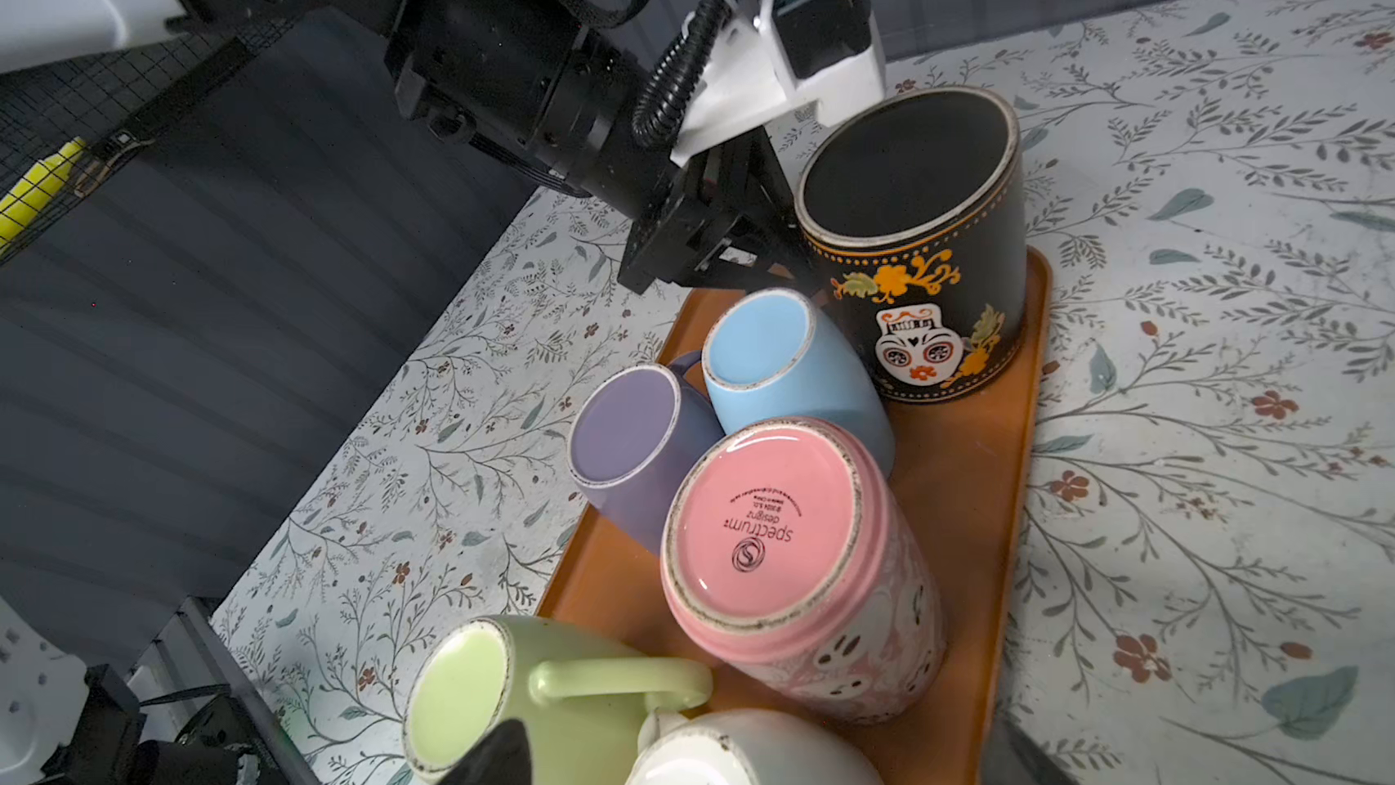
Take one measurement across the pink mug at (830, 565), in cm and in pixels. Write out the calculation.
Real size ≈ 7.8 cm
Edge pixels: (690, 636), (908, 527)
Apparent size = sqrt((908 - 690)^2 + (636 - 527)^2) = 244 px
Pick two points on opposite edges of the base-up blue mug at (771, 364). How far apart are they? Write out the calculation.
Real size ≈ 8.7 cm
Edge pixels: (703, 346), (876, 393)
Apparent size = sqrt((876 - 703)^2 + (393 - 346)^2) = 179 px
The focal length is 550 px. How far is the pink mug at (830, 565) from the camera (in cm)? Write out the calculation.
Depth = focal length * real size / apparent size = 550 * 7.8 / 244 = 17.6 cm
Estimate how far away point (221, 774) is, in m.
0.378
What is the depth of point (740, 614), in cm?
17.3
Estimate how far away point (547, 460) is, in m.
0.448
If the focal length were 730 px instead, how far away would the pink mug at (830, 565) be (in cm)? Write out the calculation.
Depth = focal length * real size / apparent size = 730 * 7.8 / 244 = 23.3 cm
